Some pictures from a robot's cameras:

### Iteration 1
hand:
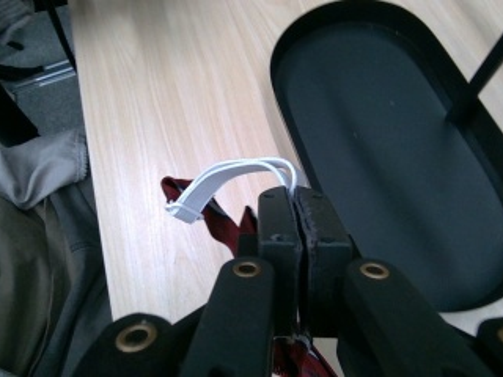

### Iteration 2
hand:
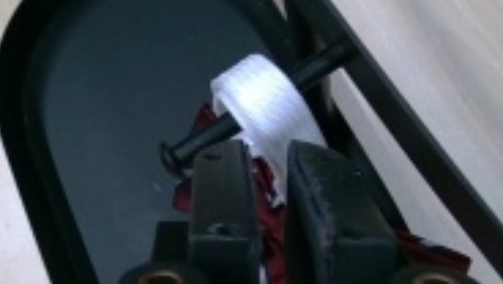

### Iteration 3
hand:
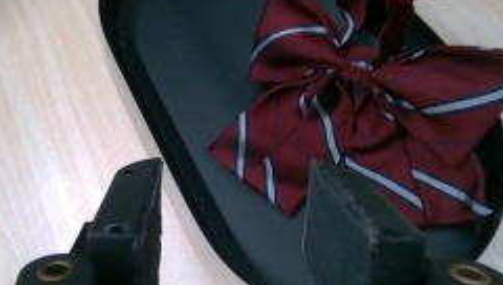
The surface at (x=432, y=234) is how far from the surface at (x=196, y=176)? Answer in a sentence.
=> From the surface at (x=196, y=176) to the surface at (x=432, y=234) it is 0.128 meters.
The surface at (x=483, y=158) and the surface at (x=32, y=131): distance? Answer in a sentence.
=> The vector from the surface at (x=483, y=158) to the surface at (x=32, y=131) has a length of 0.272 meters.
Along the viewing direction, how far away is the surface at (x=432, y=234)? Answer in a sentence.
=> The surface at (x=432, y=234) has a depth from the camera of 0.238 meters.
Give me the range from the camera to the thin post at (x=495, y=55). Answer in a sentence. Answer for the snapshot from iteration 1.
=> The thin post at (x=495, y=55) is at a depth of 0.223 meters.
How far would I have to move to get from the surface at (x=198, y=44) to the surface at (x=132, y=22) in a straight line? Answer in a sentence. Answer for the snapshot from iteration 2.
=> A straight line from the surface at (x=198, y=44) to the surface at (x=132, y=22) would be 0.042 meters long.
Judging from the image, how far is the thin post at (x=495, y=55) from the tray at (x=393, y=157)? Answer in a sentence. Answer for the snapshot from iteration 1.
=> The distance separating the thin post at (x=495, y=55) and the tray at (x=393, y=157) is roughly 0.104 meters.
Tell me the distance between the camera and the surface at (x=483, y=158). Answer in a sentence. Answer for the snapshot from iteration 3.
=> The surface at (x=483, y=158) lies at roughly 0.235 meters from the camera.
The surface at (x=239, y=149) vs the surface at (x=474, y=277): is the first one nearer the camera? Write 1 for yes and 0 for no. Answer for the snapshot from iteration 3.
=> 0
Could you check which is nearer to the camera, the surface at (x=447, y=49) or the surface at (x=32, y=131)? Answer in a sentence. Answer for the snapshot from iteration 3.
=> Looking at the surface at (x=447, y=49) and the surface at (x=32, y=131), the camera sits closer to the surface at (x=447, y=49).
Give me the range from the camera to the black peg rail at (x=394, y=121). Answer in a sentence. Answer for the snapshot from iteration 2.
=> The distance from the camera to the black peg rail at (x=394, y=121) is 0.098 meters.
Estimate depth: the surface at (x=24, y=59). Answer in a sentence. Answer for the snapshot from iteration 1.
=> The distance between the lens and the surface at (x=24, y=59) is 1.309 meters.
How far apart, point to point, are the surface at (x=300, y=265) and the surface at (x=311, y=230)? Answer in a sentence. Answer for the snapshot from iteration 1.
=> Taking depth into account, the surface at (x=300, y=265) and the surface at (x=311, y=230) are 0.009 meters apart.
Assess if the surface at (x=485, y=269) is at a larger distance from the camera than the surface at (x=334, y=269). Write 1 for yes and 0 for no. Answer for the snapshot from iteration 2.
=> 1
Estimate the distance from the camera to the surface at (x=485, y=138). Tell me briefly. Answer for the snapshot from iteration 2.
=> The scene depth at the surface at (x=485, y=138) is 0.293 meters.
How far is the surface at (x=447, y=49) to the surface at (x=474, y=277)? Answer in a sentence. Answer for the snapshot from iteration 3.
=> The Euclidean distance from the surface at (x=447, y=49) to the surface at (x=474, y=277) measures 0.172 meters.
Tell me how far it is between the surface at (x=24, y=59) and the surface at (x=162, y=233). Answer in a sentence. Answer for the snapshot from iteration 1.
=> The estimated distance from the surface at (x=162, y=233) to the surface at (x=24, y=59) is 1.382 meters.
